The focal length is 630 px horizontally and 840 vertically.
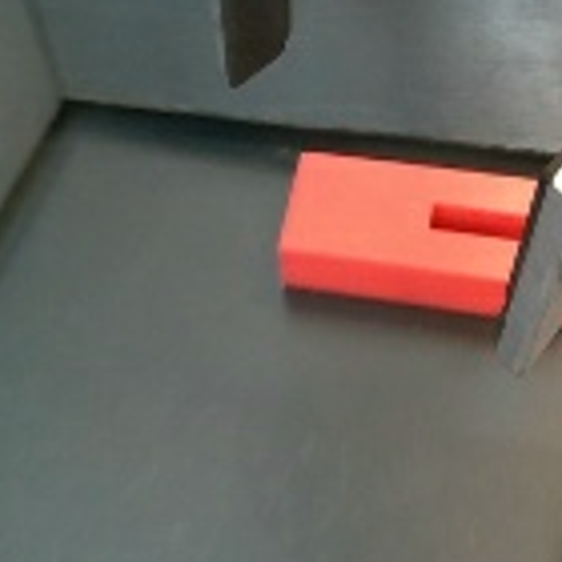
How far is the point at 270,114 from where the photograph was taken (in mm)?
258

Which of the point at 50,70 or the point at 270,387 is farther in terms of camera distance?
the point at 50,70

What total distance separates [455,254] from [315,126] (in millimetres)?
76

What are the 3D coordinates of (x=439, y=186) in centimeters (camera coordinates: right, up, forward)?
(5.7, 2.5, 22.3)

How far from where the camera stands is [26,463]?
19.9cm

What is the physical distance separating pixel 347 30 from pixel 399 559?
0.15 m

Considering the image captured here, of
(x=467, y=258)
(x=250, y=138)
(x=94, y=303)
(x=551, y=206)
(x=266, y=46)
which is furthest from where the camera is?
(x=250, y=138)

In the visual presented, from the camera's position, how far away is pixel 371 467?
0.19 m

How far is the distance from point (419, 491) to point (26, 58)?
0.685 feet

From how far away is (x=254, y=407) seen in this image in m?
0.20

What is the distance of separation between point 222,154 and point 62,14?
0.09 m

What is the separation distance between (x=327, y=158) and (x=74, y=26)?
12.3 cm

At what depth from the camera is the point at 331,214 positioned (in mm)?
221

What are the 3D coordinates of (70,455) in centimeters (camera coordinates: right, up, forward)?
(-6.5, -4.1, 19.9)

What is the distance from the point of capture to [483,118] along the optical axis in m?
0.24

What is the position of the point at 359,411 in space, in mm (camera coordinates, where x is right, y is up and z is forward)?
(25, -31, 196)

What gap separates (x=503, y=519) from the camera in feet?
0.57

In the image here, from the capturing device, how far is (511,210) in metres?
0.21

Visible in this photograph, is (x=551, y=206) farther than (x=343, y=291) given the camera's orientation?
No

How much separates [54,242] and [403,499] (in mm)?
152

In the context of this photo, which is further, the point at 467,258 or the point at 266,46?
the point at 467,258

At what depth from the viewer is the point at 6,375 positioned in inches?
8.55

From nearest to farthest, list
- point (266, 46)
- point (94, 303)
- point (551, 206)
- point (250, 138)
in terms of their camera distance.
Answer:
1. point (551, 206)
2. point (266, 46)
3. point (94, 303)
4. point (250, 138)
